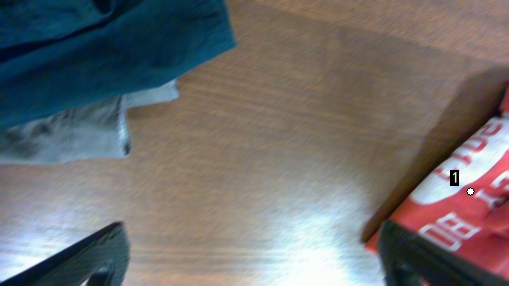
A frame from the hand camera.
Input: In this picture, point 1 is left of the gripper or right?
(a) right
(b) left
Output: a
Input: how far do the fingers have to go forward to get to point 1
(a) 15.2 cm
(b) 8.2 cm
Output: a
